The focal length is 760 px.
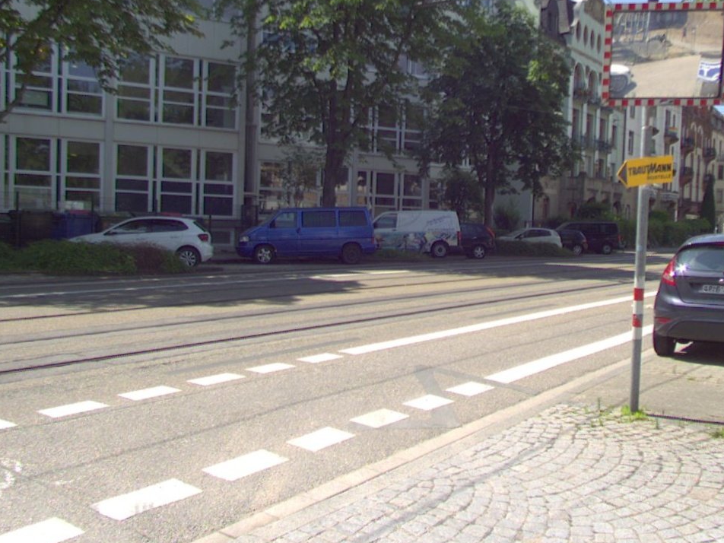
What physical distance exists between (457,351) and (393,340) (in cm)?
95

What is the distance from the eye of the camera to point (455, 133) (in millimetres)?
35991

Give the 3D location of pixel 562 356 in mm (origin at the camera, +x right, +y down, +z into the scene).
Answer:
(2453, 1004, 9229)

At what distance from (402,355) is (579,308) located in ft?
23.9

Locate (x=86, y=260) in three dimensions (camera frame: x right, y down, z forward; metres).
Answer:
(-6.50, -0.26, 18.15)

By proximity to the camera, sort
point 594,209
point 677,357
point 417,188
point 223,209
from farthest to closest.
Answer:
point 594,209
point 417,188
point 223,209
point 677,357

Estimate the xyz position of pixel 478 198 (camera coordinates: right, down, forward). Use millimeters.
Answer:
(7214, -4391, 46236)

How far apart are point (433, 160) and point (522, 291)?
21004mm

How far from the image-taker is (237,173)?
33.1m

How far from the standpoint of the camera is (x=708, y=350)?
901cm

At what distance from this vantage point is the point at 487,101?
34844 mm

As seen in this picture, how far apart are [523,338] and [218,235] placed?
24.4 meters

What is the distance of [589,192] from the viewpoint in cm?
5949

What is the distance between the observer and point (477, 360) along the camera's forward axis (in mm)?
8478

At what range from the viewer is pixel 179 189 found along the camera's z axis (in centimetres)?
3216

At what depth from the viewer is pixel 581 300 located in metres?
16.8

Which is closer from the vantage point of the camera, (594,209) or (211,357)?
(211,357)

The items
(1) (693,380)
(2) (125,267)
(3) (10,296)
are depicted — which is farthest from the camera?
(2) (125,267)

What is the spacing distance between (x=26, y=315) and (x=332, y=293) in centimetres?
666

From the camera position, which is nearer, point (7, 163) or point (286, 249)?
point (286, 249)

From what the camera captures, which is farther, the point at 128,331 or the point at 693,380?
the point at 128,331

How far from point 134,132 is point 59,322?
72.2 ft

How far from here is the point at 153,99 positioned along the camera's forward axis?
103ft
